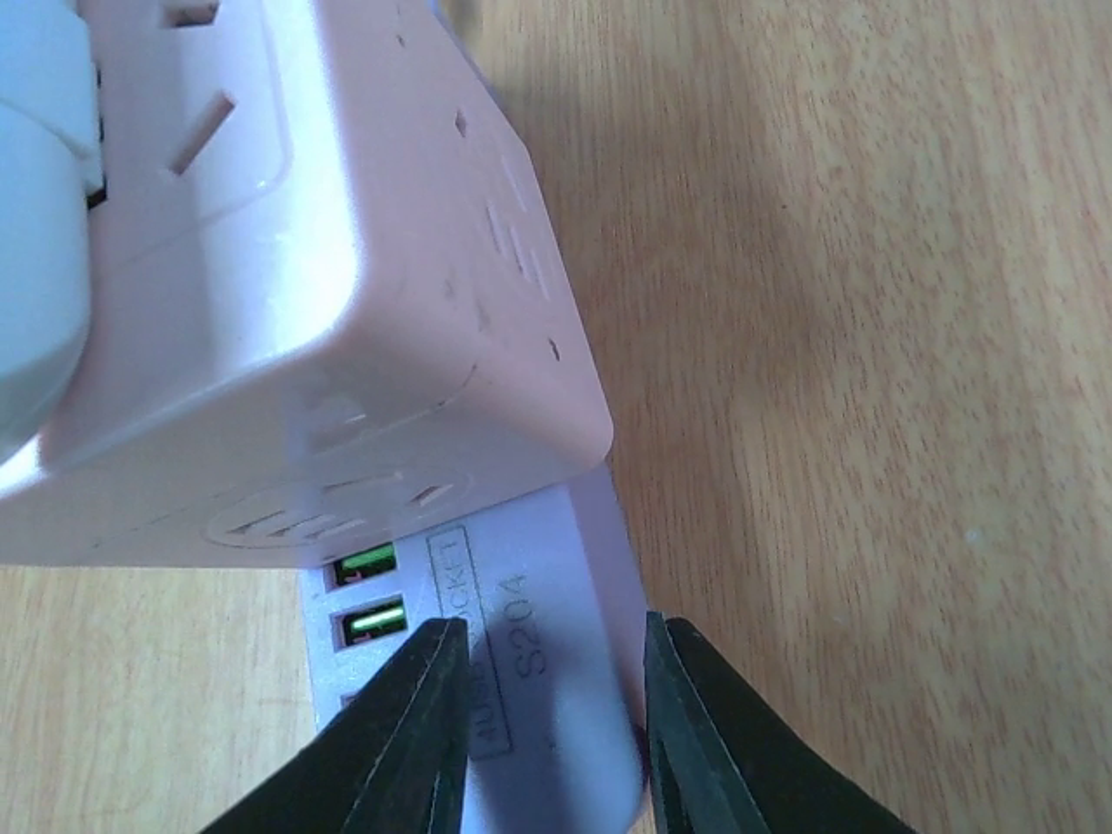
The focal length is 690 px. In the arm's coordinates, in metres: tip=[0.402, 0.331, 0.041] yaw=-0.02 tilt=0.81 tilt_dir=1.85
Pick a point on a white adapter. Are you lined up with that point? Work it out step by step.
White adapter: pixel (337, 357)
Spot straight below the gripper: (555, 654)
Gap right in the picture ≈ 0.004 m
Gap up in the picture ≈ 0.020 m
Picture right, in the arm's axes = (cos(yaw), sin(yaw)) = (cos(-0.02), sin(-0.02)) = (1.000, -0.020)
Picture up, in the arm's axes = (-sin(yaw), cos(yaw)) = (0.020, 1.000)
Move = gap right · picture right + gap up · picture up = 0.004 · (1.000, -0.020) + 0.020 · (0.020, 1.000) = (0.004, 0.020) m
Goal = tip + move = (0.402, 0.331) + (0.004, 0.020) = (0.406, 0.351) m
Length of the move = √(0.004² + 0.020²) = 0.02040 m
Lined up (within 0.02 m)? 0.02040 ≥ 0.02, so no
